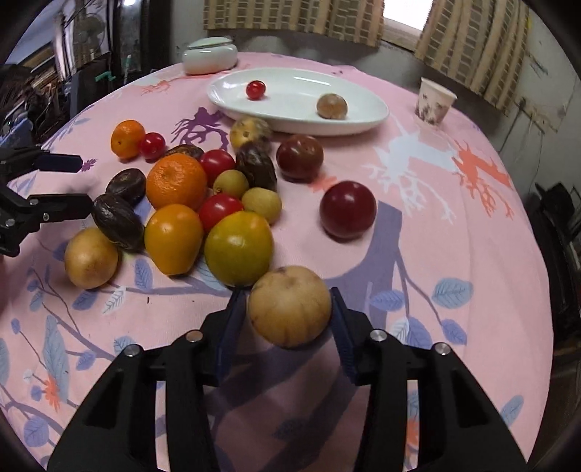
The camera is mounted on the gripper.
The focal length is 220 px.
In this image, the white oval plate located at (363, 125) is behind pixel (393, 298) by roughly 7.3 cm.
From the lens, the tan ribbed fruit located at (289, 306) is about 9.4 cm away.
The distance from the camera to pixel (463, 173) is 22.3 cm.
